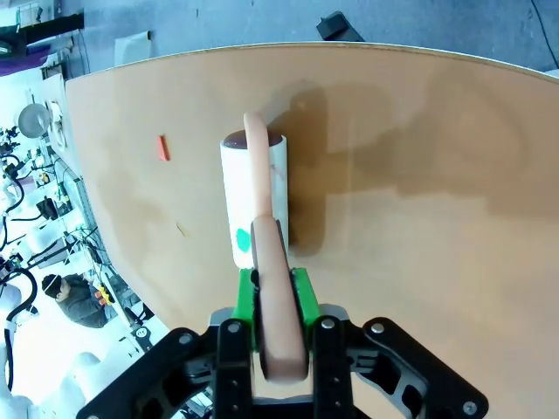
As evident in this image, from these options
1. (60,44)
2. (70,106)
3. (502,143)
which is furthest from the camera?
(60,44)

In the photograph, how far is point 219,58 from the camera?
0.778 ft

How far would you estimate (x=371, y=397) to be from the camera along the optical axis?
0.903ft

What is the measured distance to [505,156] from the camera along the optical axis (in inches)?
5.04

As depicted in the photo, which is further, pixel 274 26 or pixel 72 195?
pixel 72 195

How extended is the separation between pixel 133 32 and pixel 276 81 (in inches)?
93.95

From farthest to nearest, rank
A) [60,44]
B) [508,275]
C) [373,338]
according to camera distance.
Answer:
1. [60,44]
2. [508,275]
3. [373,338]

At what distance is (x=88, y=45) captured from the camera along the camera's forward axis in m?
2.710

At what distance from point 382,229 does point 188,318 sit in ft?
1.527

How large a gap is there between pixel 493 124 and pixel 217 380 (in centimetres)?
16.0

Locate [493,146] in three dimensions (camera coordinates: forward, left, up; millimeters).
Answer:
(131, -105, 35)

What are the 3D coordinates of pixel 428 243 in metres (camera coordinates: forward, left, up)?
(0.179, -0.090, -0.017)

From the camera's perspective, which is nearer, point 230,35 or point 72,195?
point 230,35

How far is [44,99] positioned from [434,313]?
8.431 feet

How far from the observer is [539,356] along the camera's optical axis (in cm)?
14.1

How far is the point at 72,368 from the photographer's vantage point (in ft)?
2.510

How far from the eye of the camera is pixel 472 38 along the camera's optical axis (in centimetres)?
66.4

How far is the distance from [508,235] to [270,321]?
0.132 metres

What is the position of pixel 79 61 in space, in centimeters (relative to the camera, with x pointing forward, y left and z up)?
(306.0, 250.9, 192.2)

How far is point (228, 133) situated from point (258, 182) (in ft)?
0.356

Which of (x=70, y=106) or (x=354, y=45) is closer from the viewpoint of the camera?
(x=354, y=45)

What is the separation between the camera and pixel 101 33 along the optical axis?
2.357 meters

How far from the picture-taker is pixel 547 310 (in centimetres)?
13.3
